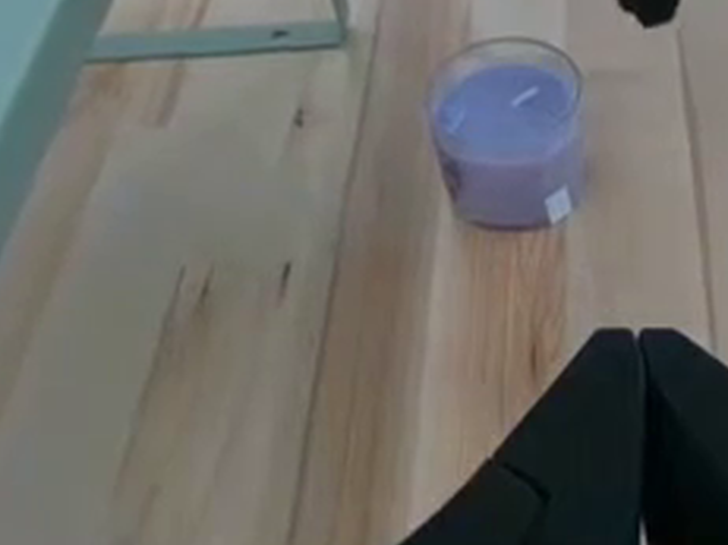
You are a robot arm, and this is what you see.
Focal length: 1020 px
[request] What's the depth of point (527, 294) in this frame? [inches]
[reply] around 13.4in
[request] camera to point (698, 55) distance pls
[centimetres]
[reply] around 39.2cm
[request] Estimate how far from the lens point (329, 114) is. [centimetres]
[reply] around 41.7cm
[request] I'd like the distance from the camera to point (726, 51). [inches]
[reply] around 15.3in
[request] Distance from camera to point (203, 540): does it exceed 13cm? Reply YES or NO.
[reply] YES
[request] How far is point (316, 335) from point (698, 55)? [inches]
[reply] around 7.4in
